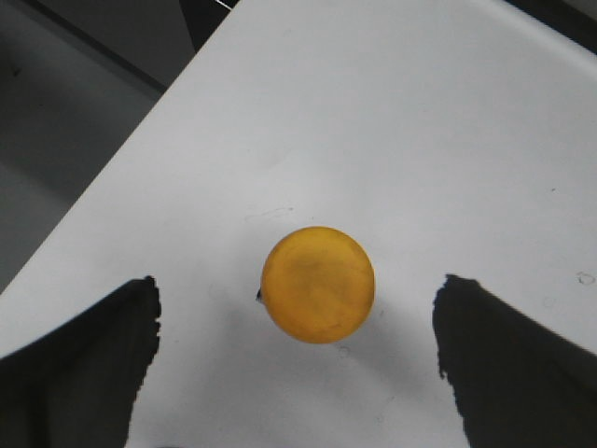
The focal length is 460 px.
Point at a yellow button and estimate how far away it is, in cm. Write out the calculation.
Position in the image: (318, 279)
Endpoints: (317, 227), (317, 343)
Apparent size = 343 − 227 = 116 px
Actual size ≈ 3.8 cm
Depth = focal length × actual size / apparent size = 460 × 3.8 / 116 = 15.1 cm
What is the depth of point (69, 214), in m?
0.227
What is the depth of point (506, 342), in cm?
9.2
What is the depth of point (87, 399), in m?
0.086
